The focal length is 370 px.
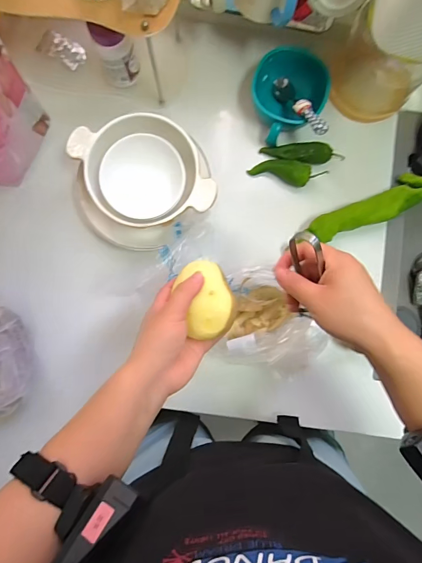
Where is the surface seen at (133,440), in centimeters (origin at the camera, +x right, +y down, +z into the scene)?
(-7.1, 14.7, 33.8)

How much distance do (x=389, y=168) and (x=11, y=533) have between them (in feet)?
2.187

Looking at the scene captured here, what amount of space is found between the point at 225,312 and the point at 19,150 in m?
0.413

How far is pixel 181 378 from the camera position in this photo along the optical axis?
1.242 feet

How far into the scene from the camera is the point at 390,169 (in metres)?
0.603

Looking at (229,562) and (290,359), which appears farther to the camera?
(290,359)

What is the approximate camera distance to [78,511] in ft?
0.924

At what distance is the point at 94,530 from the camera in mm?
270

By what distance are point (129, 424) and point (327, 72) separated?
55.8cm

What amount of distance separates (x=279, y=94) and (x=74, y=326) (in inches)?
19.90

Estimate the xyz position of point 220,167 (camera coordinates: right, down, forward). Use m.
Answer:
(0.016, -0.187, 0.600)

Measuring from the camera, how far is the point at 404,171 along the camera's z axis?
607 mm

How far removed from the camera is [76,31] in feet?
1.963

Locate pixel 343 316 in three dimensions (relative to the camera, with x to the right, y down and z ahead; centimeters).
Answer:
(12.0, 3.2, 33.2)

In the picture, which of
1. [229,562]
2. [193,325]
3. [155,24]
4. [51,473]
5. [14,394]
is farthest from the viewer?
[14,394]

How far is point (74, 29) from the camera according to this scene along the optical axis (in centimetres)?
59.9

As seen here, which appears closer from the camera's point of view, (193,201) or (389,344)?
(389,344)

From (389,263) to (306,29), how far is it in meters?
0.392

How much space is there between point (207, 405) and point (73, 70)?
0.583 meters

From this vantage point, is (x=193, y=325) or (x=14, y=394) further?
(x=14, y=394)

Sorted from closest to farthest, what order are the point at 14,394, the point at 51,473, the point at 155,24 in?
the point at 51,473 → the point at 155,24 → the point at 14,394

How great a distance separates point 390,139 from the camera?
0.607 meters

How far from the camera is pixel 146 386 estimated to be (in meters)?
0.353
